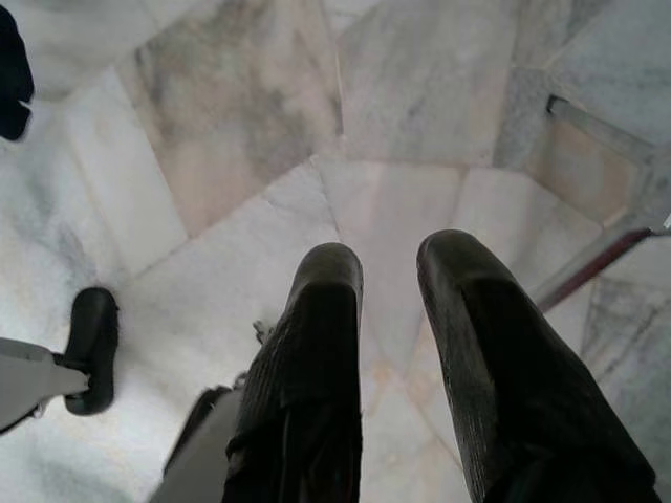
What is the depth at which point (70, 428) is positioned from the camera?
0.66m

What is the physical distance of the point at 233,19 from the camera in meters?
0.68

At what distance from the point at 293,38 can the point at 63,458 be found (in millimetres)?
752

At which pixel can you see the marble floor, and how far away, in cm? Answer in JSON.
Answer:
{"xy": [240, 136], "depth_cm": 66.9}

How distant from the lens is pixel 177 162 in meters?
0.67

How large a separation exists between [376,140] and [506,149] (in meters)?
0.21

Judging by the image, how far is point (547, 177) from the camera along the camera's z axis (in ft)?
2.19

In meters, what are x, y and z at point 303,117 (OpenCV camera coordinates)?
(-0.051, -0.205, 0.670)

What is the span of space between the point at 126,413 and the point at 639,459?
74.3 centimetres

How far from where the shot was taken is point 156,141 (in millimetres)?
671

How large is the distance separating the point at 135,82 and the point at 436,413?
70.5cm

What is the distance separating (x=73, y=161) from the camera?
673 mm

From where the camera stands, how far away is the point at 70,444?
0.66m

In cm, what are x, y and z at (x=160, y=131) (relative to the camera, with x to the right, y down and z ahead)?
(-27.8, -18.4, 67.2)

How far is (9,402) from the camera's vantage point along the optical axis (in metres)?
0.46
